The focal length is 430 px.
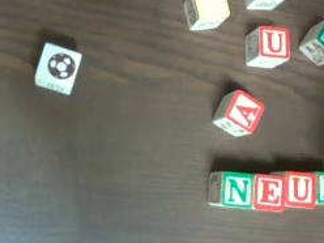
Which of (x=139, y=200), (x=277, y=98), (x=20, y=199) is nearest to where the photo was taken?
(x=20, y=199)

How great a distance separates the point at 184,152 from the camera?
0.38m

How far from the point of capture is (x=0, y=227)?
33.3cm

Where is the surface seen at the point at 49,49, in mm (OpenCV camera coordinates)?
(-90, -57, 334)

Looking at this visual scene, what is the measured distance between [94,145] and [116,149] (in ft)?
0.06

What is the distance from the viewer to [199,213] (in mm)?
379

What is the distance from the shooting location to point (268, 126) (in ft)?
1.35

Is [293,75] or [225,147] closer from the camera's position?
[225,147]

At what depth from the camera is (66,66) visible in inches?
13.24

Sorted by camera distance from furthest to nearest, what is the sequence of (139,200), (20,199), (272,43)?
(272,43)
(139,200)
(20,199)

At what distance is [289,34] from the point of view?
15.59 inches

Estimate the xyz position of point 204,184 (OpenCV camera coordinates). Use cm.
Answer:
(3.8, 5.7, 38.4)

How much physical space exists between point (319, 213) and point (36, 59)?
0.30 metres

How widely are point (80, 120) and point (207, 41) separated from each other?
0.14 metres

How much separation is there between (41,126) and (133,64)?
0.322 ft

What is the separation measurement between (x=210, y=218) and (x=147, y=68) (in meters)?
0.15

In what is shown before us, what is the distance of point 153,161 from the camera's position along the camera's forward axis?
374 millimetres

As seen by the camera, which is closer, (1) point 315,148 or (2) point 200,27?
(2) point 200,27

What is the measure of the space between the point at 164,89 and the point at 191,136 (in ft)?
0.16

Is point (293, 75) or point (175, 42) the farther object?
point (293, 75)

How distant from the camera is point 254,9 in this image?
0.42 m

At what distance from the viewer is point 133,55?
15.11 inches

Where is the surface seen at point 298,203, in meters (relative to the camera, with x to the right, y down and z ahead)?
(0.119, 0.071, 0.373)
